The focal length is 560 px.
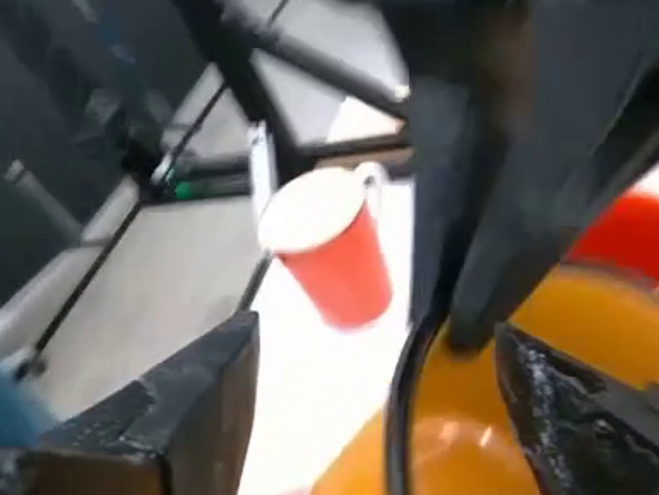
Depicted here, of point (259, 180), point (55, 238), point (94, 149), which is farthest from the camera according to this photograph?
point (55, 238)

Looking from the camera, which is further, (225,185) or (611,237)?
(225,185)

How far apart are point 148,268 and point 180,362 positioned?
233.4cm

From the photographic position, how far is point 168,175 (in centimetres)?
79.0

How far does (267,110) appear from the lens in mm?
611

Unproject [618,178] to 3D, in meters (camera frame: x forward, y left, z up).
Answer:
(0.120, -0.062, 0.015)

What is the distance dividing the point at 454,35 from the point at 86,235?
2.897 meters

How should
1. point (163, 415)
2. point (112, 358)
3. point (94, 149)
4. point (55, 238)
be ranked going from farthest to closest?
point (55, 238) → point (112, 358) → point (94, 149) → point (163, 415)

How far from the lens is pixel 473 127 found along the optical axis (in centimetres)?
12.2

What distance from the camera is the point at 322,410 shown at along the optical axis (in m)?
0.470

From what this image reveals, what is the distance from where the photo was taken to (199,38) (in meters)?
0.545

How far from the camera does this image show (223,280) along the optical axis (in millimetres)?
2038

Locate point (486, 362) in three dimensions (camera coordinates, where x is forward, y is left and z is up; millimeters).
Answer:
(139, -39, -28)

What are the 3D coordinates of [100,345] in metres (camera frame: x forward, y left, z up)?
(2.055, 0.859, -0.365)

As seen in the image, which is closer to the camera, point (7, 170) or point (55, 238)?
point (7, 170)

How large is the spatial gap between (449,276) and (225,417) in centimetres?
6.8

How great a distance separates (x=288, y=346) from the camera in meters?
0.532

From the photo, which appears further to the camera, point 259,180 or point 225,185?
point 225,185

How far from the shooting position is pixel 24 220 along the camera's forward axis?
2.526 meters

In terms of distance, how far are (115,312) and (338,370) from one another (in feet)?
6.183

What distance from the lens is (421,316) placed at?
13.0 cm

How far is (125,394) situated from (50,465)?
32mm

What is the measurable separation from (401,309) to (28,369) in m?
2.040
